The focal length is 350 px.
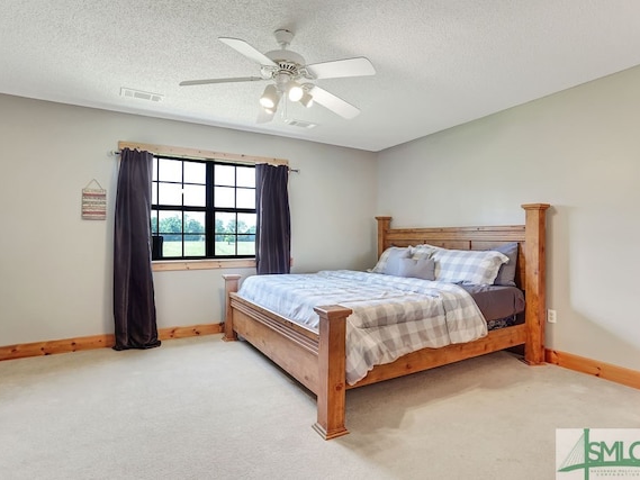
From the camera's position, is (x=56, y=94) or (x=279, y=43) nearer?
(x=279, y=43)

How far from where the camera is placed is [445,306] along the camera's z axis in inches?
107

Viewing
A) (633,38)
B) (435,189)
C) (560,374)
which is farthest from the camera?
(435,189)

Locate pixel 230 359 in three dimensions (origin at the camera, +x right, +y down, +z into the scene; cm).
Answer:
(-84, 111, 330)

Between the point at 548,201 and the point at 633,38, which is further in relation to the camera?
the point at 548,201

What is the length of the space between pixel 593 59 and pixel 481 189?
1.50 metres

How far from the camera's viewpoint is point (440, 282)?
10.7 ft

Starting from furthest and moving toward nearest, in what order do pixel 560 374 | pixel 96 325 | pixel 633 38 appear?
pixel 96 325, pixel 560 374, pixel 633 38

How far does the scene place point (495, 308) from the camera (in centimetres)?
305

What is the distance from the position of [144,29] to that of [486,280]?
10.9ft

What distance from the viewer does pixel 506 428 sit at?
2089 millimetres

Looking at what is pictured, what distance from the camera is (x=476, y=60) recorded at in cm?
262

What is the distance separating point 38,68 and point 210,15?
5.45 ft

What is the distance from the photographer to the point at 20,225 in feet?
10.9

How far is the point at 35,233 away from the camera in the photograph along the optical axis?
3.38 m

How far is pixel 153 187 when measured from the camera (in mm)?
3964

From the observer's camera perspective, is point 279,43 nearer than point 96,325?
Yes

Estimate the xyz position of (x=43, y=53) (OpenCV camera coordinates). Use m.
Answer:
(-1.98, -1.33, 2.52)

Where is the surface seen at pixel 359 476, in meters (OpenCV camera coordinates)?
(0.19, 1.12, 1.67)

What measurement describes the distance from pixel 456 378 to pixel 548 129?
2.40 m

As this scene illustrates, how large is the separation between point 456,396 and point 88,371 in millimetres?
2956

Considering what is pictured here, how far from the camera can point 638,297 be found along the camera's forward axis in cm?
269

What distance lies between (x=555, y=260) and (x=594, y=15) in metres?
1.96
